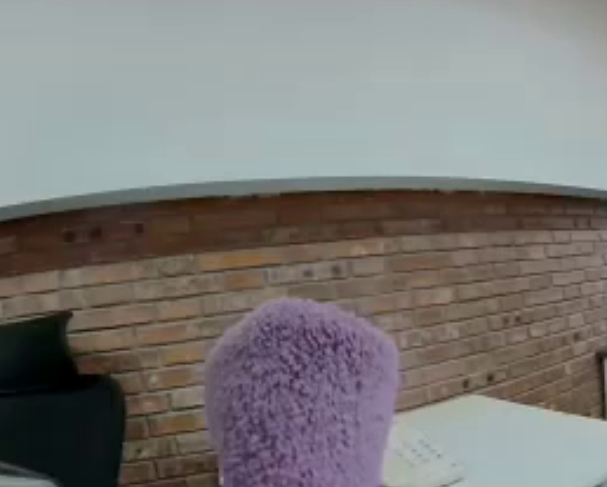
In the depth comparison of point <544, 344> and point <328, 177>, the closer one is point <328, 177>.
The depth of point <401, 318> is 104 cm.
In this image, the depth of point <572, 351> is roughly 119 cm.
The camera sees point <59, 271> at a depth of 85 cm.
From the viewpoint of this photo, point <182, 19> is 94 cm away.
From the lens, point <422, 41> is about 116 cm away.
